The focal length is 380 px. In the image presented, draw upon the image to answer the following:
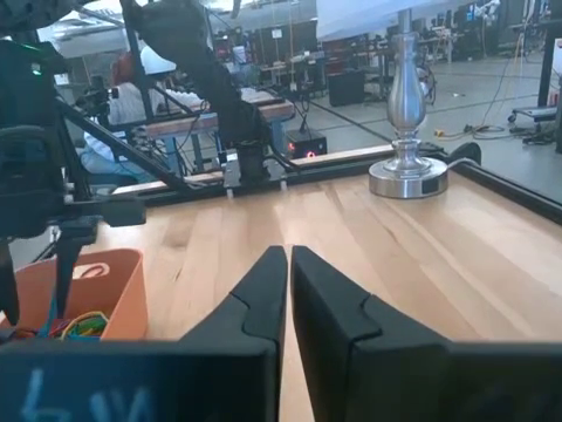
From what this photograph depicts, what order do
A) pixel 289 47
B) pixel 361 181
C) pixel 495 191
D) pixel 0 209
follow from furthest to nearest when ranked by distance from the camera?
1. pixel 289 47
2. pixel 361 181
3. pixel 495 191
4. pixel 0 209

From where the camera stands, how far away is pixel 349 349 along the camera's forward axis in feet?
0.217

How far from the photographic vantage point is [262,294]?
0.078 m

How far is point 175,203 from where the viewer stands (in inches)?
30.39

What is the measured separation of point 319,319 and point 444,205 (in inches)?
22.92

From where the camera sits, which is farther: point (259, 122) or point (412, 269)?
point (259, 122)

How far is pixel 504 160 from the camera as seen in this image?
3.053m

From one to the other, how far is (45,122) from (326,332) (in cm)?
28.1

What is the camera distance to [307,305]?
90 millimetres

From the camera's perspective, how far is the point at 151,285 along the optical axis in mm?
476

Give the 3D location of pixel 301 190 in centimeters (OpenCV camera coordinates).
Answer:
(3.9, -4.1, 76.1)

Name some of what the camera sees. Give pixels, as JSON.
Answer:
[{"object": "strand", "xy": [52, 318]}]

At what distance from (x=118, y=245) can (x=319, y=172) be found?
1.345 ft

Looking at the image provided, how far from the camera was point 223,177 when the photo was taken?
814 millimetres

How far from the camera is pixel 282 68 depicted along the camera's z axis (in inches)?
149.47

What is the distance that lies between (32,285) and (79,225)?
15.3 centimetres

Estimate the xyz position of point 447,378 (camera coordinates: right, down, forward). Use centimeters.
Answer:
(1.7, 1.8, 4.1)

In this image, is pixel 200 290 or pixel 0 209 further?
pixel 200 290
